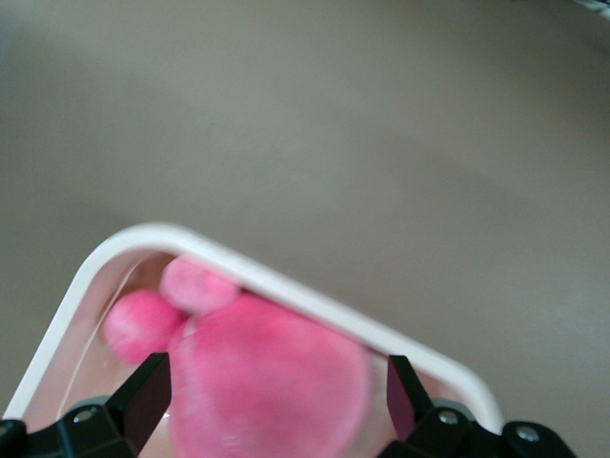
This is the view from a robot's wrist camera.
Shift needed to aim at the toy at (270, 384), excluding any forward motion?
left: 1.5 cm, then down: 6.4 cm
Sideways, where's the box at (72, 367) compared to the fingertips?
left: 17.1 cm
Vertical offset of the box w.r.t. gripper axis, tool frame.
down: 6.1 cm
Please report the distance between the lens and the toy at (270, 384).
26.8 cm
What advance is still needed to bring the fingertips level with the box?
11.6 cm
